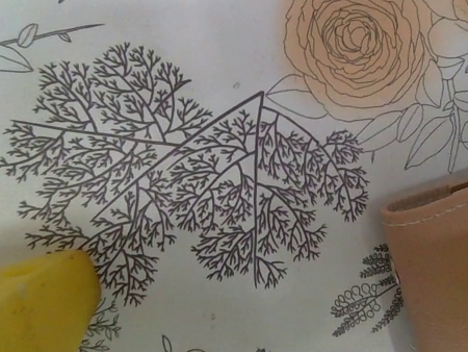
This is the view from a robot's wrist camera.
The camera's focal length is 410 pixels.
[INFO] pre-approach TCP alignment for the brown card holder at x=444, y=232: 3.6cm right, 0.6cm up
